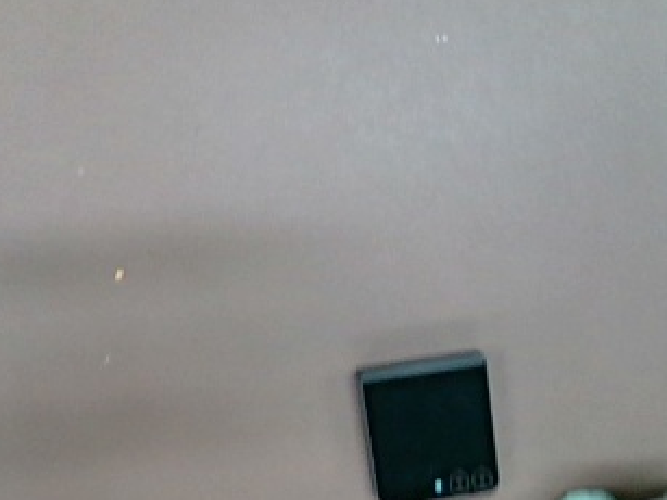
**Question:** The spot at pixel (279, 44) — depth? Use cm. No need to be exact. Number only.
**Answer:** 46

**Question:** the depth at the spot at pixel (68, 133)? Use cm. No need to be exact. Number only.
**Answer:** 46

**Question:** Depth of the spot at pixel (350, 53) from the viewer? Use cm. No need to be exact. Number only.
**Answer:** 47

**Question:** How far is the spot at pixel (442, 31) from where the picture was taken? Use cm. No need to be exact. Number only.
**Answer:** 47

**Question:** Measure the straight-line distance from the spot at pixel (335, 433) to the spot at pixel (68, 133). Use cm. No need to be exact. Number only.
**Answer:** 23

